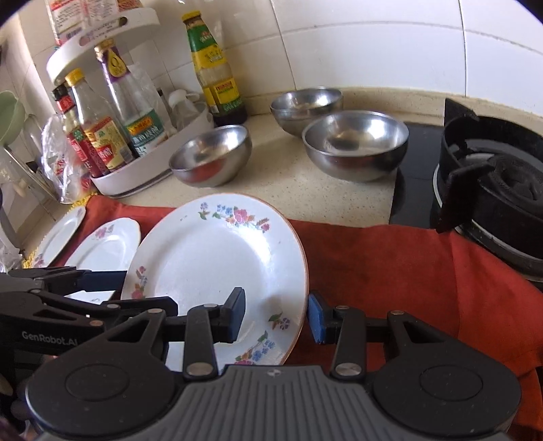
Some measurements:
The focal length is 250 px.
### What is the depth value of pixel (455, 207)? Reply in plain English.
I'd say 150 mm.

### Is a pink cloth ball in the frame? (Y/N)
N

